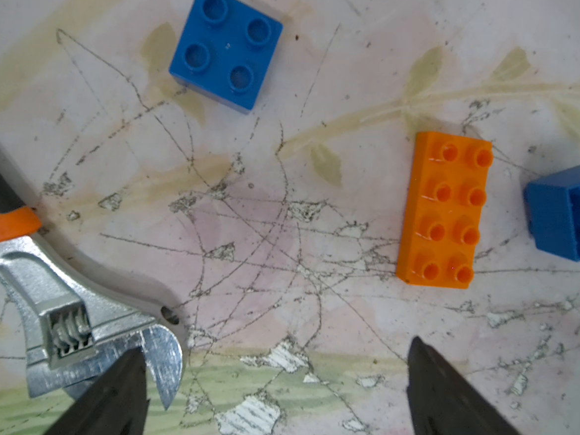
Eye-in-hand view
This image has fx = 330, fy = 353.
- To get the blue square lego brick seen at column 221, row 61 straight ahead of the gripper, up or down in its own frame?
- Up.
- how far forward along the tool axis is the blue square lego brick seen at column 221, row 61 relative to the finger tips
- 5.9 cm.
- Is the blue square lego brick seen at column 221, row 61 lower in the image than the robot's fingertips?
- No.
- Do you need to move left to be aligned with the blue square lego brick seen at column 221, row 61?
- Yes.
